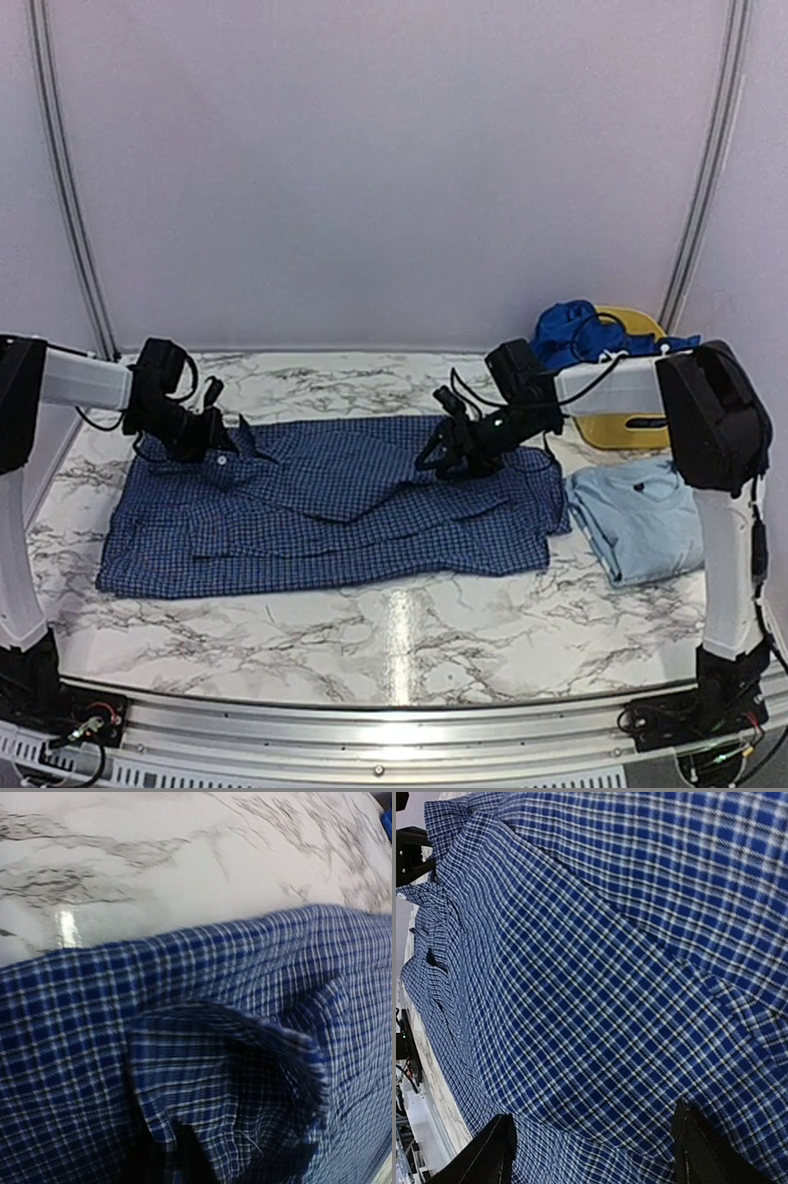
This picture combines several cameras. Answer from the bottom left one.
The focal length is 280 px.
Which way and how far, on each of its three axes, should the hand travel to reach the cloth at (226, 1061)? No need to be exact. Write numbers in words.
right by two centimetres, then up by two centimetres, then forward by two centimetres
